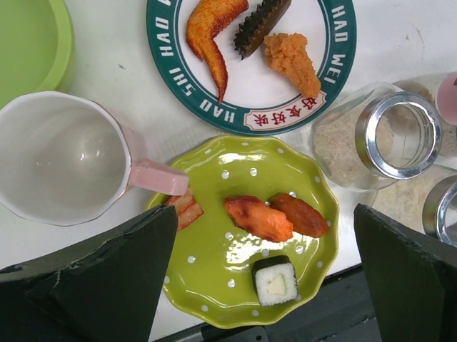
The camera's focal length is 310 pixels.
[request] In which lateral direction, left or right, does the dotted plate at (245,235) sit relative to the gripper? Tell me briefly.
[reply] That's left.
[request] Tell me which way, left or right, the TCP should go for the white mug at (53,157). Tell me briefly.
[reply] Going by the photo, left.
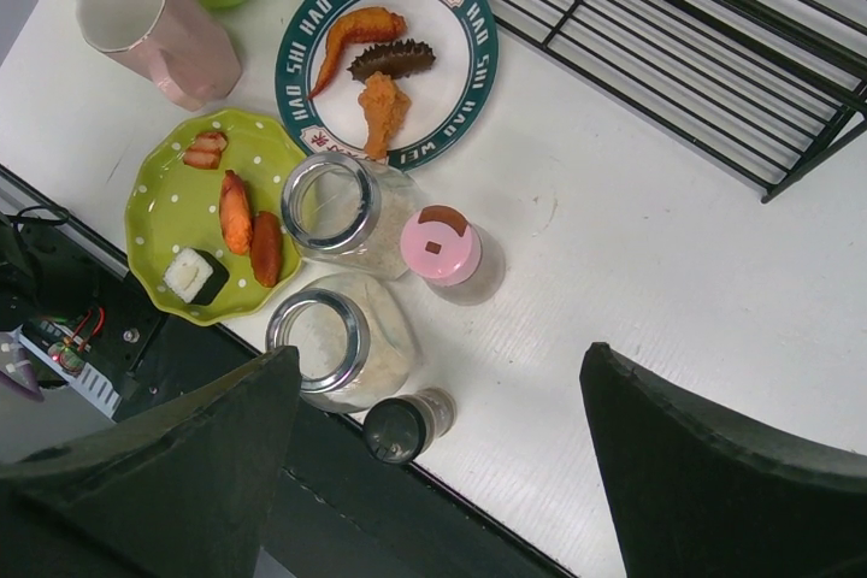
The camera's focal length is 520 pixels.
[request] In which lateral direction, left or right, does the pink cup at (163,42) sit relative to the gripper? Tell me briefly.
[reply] That's left.
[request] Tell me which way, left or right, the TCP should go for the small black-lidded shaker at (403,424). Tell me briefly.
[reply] Going by the photo, left.
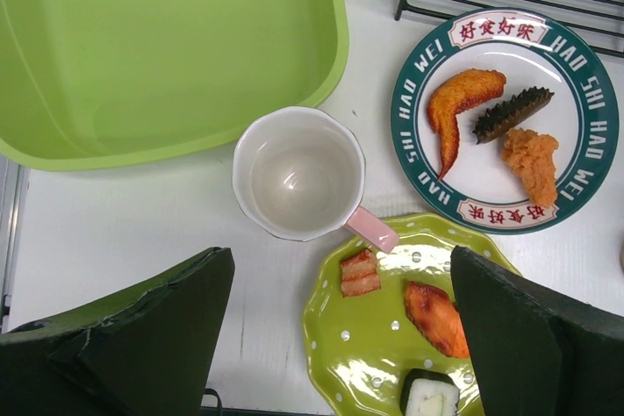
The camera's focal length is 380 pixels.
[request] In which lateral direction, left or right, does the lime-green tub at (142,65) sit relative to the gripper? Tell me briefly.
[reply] That's left.
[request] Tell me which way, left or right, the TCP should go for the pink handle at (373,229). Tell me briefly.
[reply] Going by the photo, right.
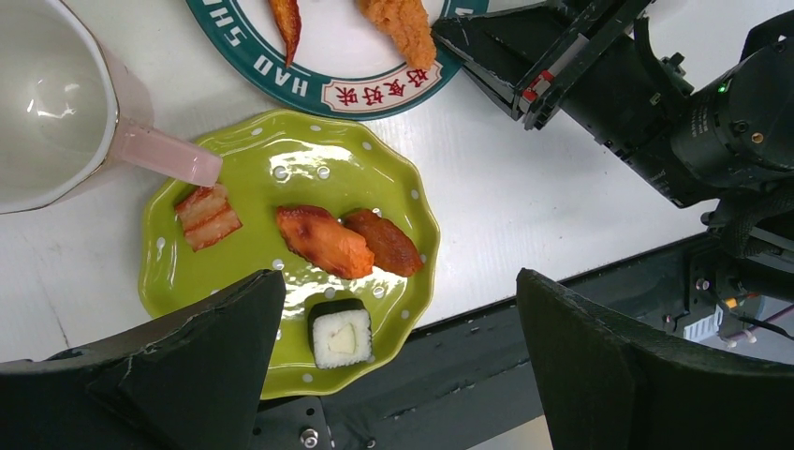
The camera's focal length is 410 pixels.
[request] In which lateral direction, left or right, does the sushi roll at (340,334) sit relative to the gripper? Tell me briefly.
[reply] That's left.
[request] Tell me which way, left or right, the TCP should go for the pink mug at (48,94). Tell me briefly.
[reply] Going by the photo, left.
